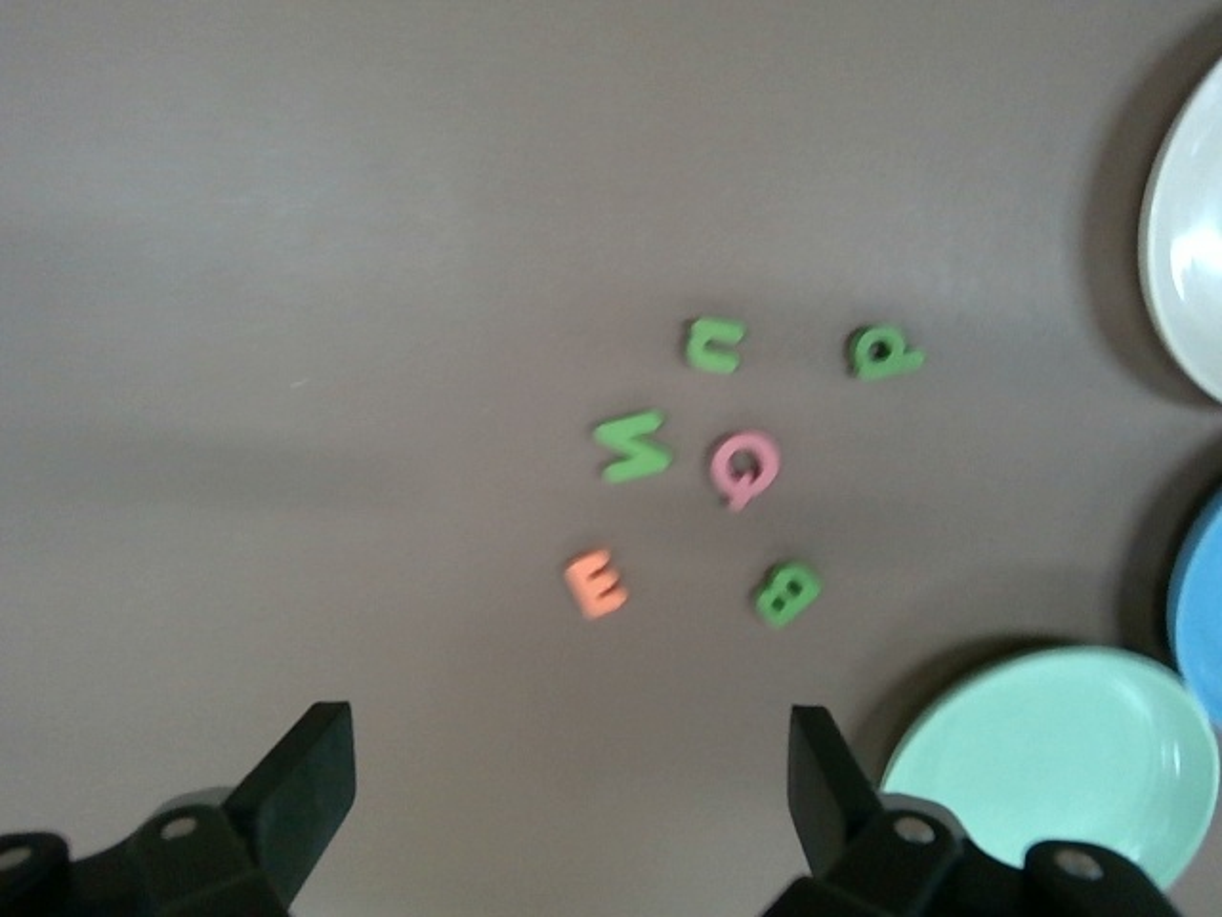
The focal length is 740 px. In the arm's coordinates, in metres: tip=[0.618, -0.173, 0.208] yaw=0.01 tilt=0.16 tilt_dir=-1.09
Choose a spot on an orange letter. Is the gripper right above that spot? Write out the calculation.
Orange letter: pixel (592, 577)
Going straight down, the gripper lands at: (565, 494)
Error right in the picture ≈ 0.012 m
Error up in the picture ≈ -0.043 m
Picture right, in the arm's axes = (cos(yaw), sin(yaw)) = (cos(0.01), sin(0.01)) = (1.000, 0.010)
Picture up, in the arm's axes = (-sin(yaw), cos(yaw)) = (-0.010, 1.000)
Move = error right × picture right + error up × picture up = 0.012 × (1.000, 0.010) + (-0.043) × (-0.010, 1.000) = (0.012, -0.043) m
Target = tip + move = (0.618, -0.173) + (0.012, -0.043) = (0.630, -0.216) m
Length of the move = √(0.012² + (-0.043)²) = 0.045 m
Lined up (within 0.02 m)? 0.045 ≥ 0.02, so no
